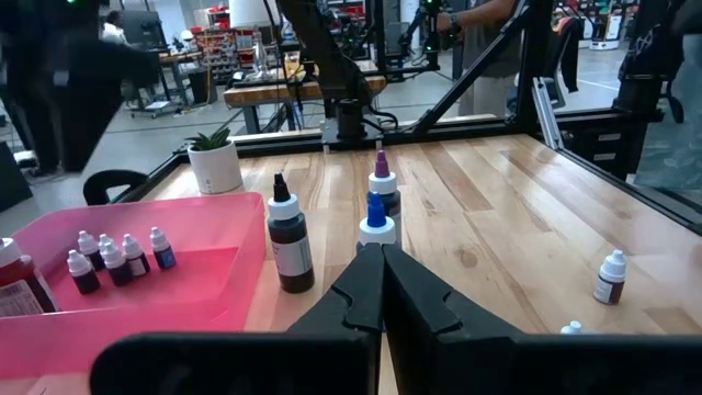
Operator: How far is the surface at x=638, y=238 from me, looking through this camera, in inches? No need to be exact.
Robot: The depth is 15 inches.
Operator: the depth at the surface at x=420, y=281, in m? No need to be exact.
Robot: I'd say 0.08 metres.
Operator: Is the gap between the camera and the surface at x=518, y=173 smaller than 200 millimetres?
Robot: No.
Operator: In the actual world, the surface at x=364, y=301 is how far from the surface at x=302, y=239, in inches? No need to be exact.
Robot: It comes to 11 inches.
